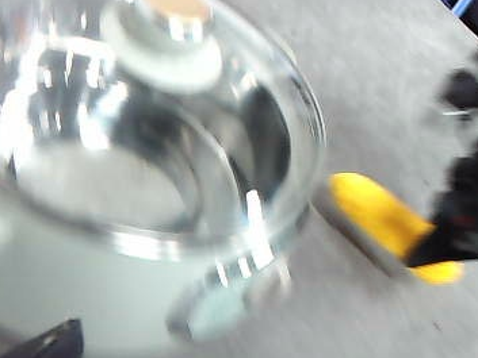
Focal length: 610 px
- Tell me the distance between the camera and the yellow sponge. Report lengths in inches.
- 21.3 inches
